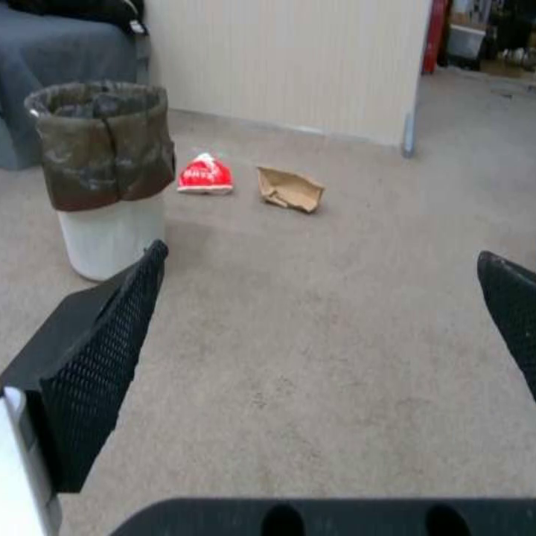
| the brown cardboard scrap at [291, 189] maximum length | 0.185 metres |
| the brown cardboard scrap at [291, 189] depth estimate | 1.034 metres |
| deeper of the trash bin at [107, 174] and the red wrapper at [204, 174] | The red wrapper |
